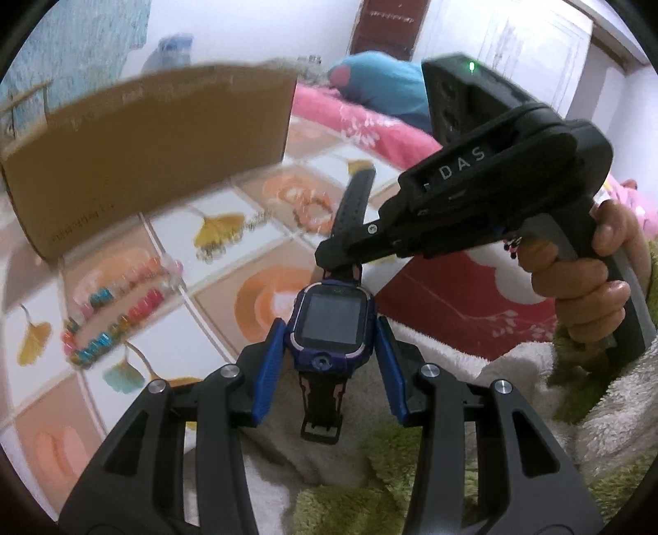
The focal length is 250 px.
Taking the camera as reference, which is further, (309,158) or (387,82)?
(387,82)

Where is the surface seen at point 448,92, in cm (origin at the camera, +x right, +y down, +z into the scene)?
(6.4, -9.2, 10.3)

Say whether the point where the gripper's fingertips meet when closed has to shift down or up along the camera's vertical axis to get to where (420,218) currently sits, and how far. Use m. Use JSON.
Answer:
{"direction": "up", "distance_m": 0.053}

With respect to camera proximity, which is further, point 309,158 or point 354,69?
point 354,69

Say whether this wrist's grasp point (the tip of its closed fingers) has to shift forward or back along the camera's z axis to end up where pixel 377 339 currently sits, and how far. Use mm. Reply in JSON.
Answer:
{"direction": "back", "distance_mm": 24}

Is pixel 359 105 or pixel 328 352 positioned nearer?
pixel 328 352

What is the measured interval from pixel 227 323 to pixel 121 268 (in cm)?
10.3

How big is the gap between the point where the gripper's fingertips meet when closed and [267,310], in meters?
0.042

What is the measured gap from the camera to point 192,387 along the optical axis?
0.073 metres

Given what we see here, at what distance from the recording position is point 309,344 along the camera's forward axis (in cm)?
10.2

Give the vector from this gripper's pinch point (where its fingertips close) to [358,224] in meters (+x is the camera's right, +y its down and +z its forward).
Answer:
(0.016, -0.057, 0.014)

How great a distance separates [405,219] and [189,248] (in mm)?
155

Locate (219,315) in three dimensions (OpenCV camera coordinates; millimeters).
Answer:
(-68, 33, 142)

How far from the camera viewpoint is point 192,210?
0.197m

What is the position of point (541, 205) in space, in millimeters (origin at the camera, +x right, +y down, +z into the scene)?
(88, -23, 76)

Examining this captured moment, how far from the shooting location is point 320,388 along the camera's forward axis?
10.2 centimetres

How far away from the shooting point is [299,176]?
0.875ft

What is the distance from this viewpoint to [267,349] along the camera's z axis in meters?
0.093

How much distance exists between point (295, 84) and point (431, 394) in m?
0.277

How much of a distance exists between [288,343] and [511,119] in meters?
0.126

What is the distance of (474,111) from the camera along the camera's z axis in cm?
9.6

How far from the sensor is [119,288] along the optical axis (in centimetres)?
13.2

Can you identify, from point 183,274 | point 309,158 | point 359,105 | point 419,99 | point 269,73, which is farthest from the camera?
point 359,105

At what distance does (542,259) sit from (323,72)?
0.802 m

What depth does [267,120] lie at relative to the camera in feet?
0.729

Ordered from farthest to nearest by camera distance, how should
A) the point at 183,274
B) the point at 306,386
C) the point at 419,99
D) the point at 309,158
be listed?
the point at 419,99
the point at 309,158
the point at 183,274
the point at 306,386

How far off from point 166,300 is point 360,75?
565 mm
